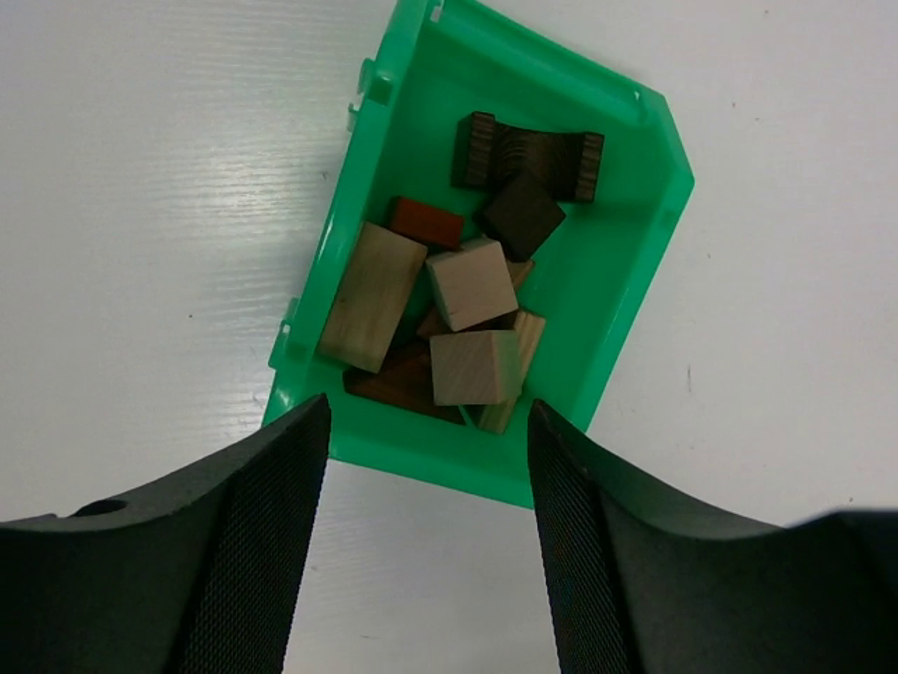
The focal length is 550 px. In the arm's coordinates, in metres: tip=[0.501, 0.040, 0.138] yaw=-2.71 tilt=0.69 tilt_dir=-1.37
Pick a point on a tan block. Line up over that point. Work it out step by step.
Tan block: at (385, 263)
Where the gripper would land: (396, 336)
Error right in the image ≈ -0.004 m
Error up in the image ≈ 0.032 m
Image right, in the arm's axes = (cos(yaw), sin(yaw)) = (cos(-2.71), sin(-2.71)) = (-0.908, -0.418)
Image up, in the arm's axes = (-sin(yaw), cos(yaw)) = (0.418, -0.908)
Move = error right × image right + error up × image up = -0.004 × (-0.908, -0.418) + 0.032 × (0.418, -0.908) = (0.017, -0.027) m
New position = tip + move = (0.501, 0.040) + (0.017, -0.027) = (0.518, 0.013) m
Length of the move = √(0.017² + (-0.027)²) = 0.032 m
Already lined up (within 0.02 m)? 0.032 ≥ 0.02, so no
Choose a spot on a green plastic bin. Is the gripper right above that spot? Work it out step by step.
Green plastic bin: at (453, 59)
Where the gripper would land: (396, 336)
Error right in the image ≈ 0.025 m
Error up in the image ≈ 0.113 m
Image right, in the arm's axes = (cos(yaw), sin(yaw)) = (cos(-2.71), sin(-2.71)) = (-0.908, -0.418)
Image up, in the arm's axes = (-sin(yaw), cos(yaw)) = (0.418, -0.908)
Move = error right × image right + error up × image up = 0.025 × (-0.908, -0.418) + 0.113 × (0.418, -0.908) = (0.025, -0.113) m
New position = tip + move = (0.501, 0.040) + (0.025, -0.113) = (0.526, -0.073) m
Length of the move = √(0.025² + (-0.113)²) = 0.116 m
Lined up (within 0.02 m)? 0.116 ≥ 0.02, so no
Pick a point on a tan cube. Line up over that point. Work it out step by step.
Tan cube: at (472, 280)
Where the gripper would land: (396, 336)
Error right in the image ≈ 0.030 m
Error up in the image ≈ 0.025 m
Image right, in the arm's axes = (cos(yaw), sin(yaw)) = (cos(-2.71), sin(-2.71)) = (-0.908, -0.418)
Image up, in the arm's axes = (-sin(yaw), cos(yaw)) = (0.418, -0.908)
Move = error right × image right + error up × image up = 0.030 × (-0.908, -0.418) + 0.025 × (0.418, -0.908) = (-0.017, -0.035) m
New position = tip + move = (0.501, 0.040) + (-0.017, -0.035) = (0.484, 0.005) m
Length of the move = √((-0.017)² + (-0.035)²) = 0.039 m
Already lined up (within 0.02 m)? 0.039 ≥ 0.02, so no
